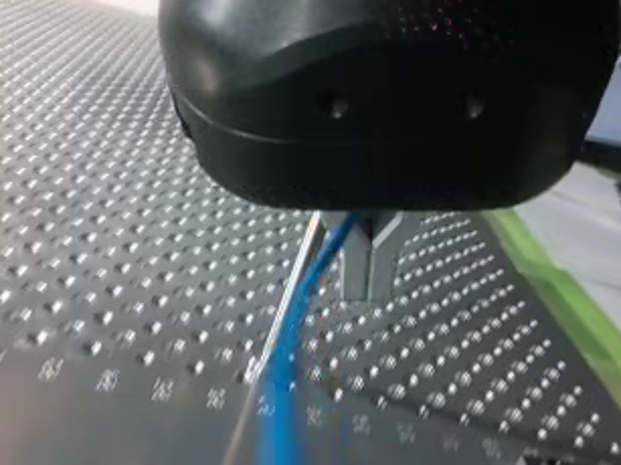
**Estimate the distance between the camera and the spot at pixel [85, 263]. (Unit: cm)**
28.5 centimetres.

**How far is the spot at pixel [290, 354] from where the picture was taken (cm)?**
27.2 centimetres.

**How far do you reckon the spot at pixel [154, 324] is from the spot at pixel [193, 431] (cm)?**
6.1 centimetres.

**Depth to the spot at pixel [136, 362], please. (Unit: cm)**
23.8 centimetres.

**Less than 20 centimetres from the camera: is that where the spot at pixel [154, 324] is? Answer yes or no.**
No.

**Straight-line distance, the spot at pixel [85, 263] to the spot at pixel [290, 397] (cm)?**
11.5 centimetres.

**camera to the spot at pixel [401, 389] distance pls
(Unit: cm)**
27.5 centimetres.

